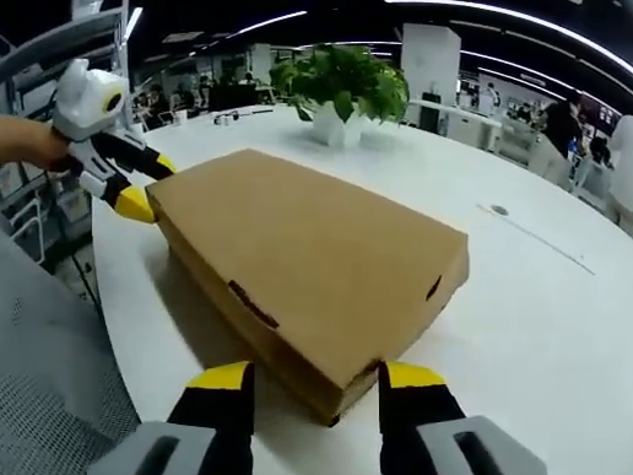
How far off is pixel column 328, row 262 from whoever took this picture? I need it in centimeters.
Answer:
approx. 14.2 centimeters
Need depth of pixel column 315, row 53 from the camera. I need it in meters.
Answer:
approx. 0.501 meters
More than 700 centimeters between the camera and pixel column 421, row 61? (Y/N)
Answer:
N
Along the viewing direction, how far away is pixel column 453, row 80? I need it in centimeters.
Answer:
approx. 412.9 centimeters
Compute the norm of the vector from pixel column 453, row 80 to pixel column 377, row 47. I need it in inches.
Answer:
approx. 77.9 inches
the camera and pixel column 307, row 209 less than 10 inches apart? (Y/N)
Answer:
Y
